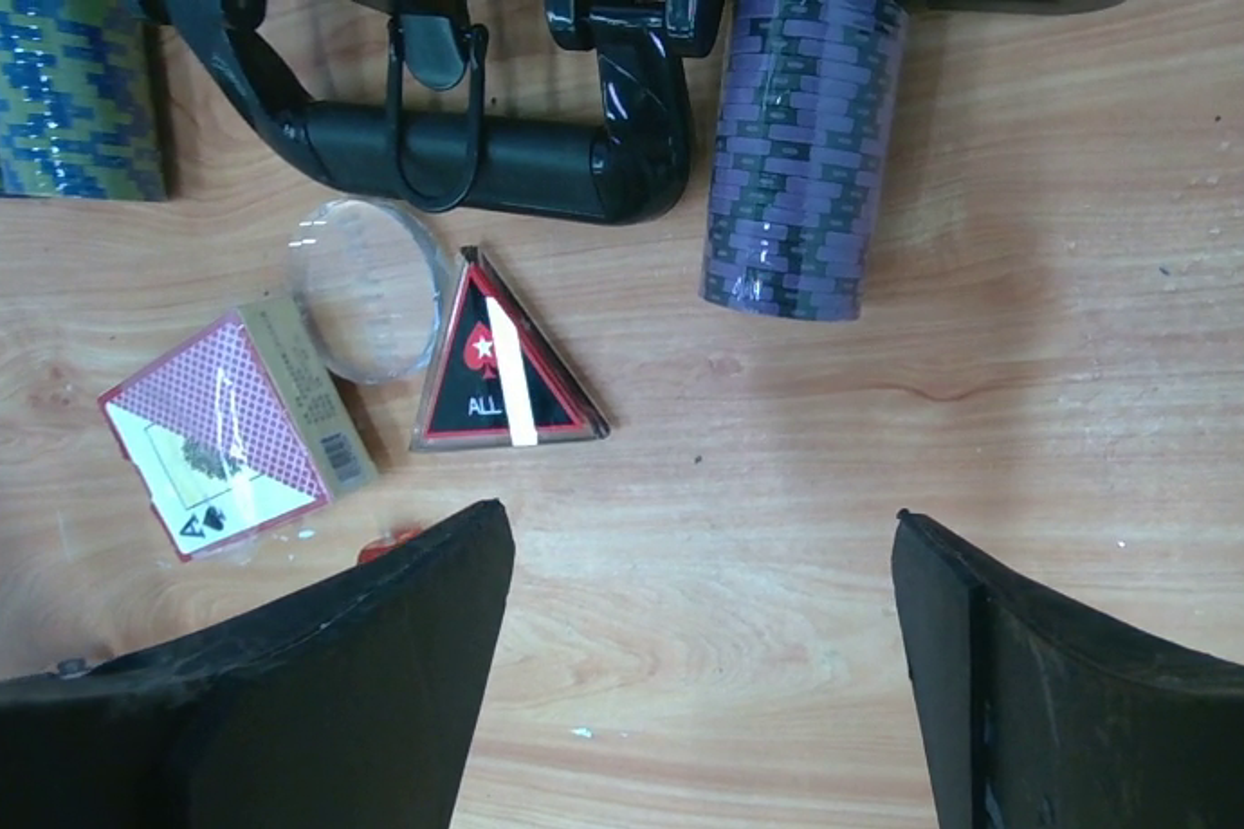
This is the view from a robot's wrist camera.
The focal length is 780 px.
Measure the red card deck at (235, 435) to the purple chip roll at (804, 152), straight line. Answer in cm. Approximately 20.1 cm
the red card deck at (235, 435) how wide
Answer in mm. Approximately 63 mm
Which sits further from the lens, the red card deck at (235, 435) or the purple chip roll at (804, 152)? The red card deck
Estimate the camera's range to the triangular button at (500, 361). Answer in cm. Approximately 23.2 cm
